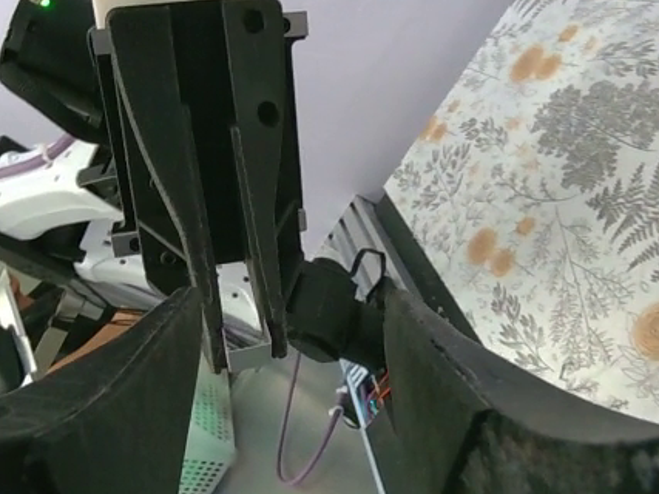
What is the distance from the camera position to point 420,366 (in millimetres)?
98

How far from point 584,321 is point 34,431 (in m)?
0.46

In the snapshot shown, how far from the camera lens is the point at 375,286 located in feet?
2.32

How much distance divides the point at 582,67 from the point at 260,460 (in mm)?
612

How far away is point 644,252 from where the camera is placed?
1.455 feet

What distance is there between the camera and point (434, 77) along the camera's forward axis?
839 millimetres

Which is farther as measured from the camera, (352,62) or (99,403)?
(352,62)

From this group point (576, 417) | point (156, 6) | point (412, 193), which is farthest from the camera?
point (412, 193)

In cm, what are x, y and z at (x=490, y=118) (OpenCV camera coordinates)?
(18.1, -14.6, 68.8)

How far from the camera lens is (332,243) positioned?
908 millimetres

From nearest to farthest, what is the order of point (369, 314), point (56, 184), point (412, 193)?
point (56, 184) < point (369, 314) < point (412, 193)

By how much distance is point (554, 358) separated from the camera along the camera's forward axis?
0.47 meters

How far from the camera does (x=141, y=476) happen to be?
0.09m

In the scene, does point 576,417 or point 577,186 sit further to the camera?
point 577,186

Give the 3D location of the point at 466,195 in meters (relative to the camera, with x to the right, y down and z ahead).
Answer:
(0.148, -0.057, 0.664)

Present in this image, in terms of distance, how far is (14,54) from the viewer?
0.26 m

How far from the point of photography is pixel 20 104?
73.5cm

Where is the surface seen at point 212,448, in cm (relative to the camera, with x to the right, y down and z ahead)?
(-16.3, 27.9, 84.0)

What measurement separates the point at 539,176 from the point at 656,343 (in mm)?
211

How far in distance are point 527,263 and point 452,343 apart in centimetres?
46.4

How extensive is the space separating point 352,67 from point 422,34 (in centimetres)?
10.2

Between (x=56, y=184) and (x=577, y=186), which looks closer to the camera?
(x=56, y=184)

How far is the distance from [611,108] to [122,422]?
1.788ft
